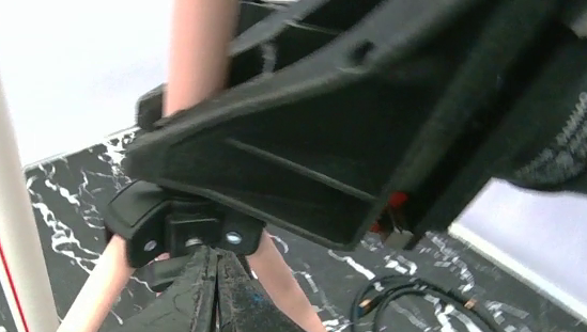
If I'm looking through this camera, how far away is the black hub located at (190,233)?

16 centimeters

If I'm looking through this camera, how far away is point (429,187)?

15 centimeters

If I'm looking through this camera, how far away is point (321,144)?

14 centimeters

